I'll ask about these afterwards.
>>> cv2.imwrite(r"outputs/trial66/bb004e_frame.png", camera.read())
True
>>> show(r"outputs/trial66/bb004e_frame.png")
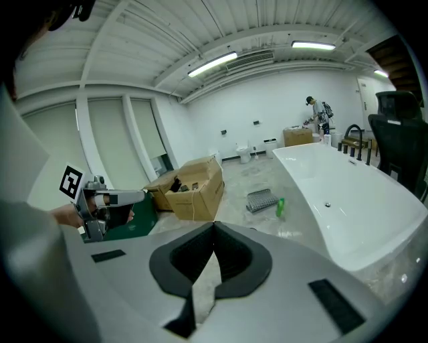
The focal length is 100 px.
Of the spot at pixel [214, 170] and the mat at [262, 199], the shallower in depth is the mat at [262, 199].
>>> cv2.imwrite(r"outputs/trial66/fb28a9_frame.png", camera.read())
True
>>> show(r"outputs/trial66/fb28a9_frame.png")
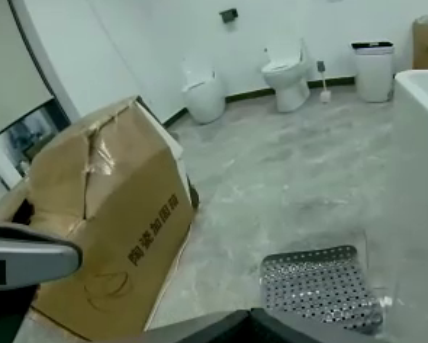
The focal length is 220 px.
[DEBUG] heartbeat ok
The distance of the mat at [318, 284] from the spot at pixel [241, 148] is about 1.21 meters.
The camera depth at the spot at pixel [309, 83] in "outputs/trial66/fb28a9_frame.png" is 2.41 meters.
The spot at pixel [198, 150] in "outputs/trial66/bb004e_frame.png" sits 3.77 meters from the camera.
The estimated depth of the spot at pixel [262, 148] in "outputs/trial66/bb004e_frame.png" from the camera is 3.22 meters.
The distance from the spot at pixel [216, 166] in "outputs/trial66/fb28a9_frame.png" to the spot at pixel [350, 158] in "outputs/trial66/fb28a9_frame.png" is 0.89 meters.
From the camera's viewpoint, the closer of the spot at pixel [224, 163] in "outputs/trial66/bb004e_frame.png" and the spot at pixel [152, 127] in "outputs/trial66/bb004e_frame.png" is the spot at pixel [152, 127] in "outputs/trial66/bb004e_frame.png".
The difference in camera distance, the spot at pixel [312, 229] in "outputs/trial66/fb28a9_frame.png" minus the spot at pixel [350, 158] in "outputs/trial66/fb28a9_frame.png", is -0.28 meters.
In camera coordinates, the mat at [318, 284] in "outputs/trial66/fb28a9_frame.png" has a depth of 0.60 meters.
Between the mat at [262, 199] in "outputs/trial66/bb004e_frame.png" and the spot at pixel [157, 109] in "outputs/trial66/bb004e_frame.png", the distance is 3.12 meters.
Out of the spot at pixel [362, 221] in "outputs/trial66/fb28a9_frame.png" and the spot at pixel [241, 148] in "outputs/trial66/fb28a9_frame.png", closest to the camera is the spot at pixel [362, 221] in "outputs/trial66/fb28a9_frame.png".
